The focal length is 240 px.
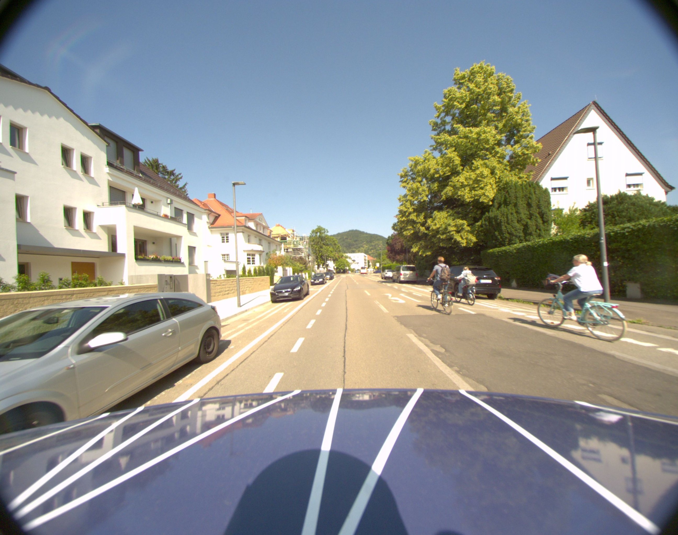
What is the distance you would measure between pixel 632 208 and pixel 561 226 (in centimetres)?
481

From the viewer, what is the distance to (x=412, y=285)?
73.5 ft

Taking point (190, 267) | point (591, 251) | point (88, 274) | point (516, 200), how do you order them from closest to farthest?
point (591, 251)
point (88, 274)
point (516, 200)
point (190, 267)

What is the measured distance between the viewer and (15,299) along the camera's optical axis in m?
5.51

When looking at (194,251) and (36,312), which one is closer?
(36,312)

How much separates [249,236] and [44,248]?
26.4m

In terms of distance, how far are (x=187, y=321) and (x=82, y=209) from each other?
1405 centimetres

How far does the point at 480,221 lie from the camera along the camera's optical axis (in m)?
17.8

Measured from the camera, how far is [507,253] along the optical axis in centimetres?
1520

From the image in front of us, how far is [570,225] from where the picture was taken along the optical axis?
1506 centimetres

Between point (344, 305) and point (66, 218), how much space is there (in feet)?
47.5

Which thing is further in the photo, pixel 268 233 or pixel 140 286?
pixel 268 233

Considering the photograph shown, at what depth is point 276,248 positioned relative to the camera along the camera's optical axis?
164 ft

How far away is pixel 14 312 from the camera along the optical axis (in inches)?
212

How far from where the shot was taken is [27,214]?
10.2 m

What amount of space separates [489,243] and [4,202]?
2430cm

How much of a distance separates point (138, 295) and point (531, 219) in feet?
69.3

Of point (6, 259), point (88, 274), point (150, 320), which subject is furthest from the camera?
point (88, 274)

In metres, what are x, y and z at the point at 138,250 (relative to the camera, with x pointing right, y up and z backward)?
(-13.82, 1.31, -16.29)

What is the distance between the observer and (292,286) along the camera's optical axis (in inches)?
533

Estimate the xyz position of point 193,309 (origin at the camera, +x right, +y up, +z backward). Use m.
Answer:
(-2.69, -0.73, -4.36)

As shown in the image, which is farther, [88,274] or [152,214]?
[152,214]

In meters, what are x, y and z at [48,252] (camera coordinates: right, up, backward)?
(-11.75, 0.72, -9.58)
